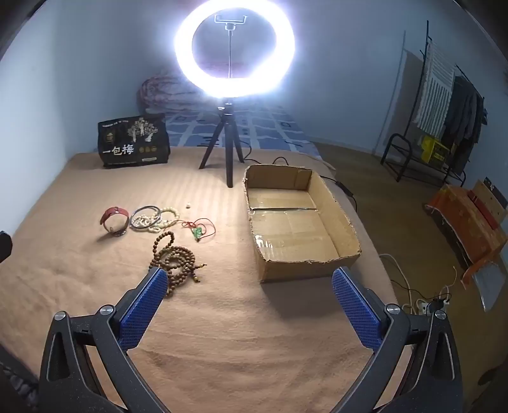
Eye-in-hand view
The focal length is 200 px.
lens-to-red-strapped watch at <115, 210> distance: 30.0 cm
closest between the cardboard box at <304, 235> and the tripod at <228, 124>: the cardboard box
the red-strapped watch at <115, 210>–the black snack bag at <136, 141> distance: 28.2 cm
